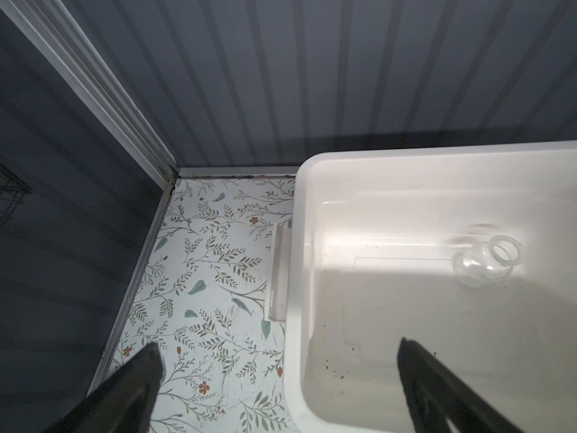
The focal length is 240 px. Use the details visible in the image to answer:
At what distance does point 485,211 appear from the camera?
0.31 m

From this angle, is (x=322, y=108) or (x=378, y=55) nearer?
(x=378, y=55)

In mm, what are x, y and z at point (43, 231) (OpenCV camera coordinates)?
(-332, 18, 318)

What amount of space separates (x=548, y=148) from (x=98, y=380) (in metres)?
0.64

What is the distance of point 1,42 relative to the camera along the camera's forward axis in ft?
0.90

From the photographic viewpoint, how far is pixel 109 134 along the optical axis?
0.42 metres

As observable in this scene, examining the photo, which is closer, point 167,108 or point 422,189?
point 422,189

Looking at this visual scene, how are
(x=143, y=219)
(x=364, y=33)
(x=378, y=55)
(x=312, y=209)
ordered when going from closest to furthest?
(x=312, y=209) < (x=364, y=33) < (x=378, y=55) < (x=143, y=219)

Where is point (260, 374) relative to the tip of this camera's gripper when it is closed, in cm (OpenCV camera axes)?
(-3.5, 15.1, 23.6)

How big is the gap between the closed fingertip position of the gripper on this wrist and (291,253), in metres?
0.13

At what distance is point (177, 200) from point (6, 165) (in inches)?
9.47

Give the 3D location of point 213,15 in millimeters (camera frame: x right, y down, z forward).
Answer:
(-96, -238, 305)

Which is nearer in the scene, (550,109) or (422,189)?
(422,189)

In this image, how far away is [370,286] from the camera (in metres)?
0.36

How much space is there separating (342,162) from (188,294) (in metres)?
0.31

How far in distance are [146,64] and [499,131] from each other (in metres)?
0.57

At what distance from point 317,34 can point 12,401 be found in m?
0.57

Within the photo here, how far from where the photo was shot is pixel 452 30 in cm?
29.7

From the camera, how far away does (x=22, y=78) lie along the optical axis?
0.962 ft

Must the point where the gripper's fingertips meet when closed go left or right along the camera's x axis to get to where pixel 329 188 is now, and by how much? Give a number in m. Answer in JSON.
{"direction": "right", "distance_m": 0.054}

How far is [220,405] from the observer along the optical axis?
0.32m

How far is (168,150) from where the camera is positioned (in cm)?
52.1

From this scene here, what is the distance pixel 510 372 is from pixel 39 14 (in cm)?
70.3

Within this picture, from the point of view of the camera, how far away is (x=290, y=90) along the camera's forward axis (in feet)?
1.25

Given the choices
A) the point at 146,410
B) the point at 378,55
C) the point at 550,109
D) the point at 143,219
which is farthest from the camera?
the point at 143,219

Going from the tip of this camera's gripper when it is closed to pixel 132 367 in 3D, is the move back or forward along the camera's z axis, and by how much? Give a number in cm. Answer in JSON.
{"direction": "back", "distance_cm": 1.8}

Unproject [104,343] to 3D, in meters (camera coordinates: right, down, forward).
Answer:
(-0.319, 0.205, 0.409)
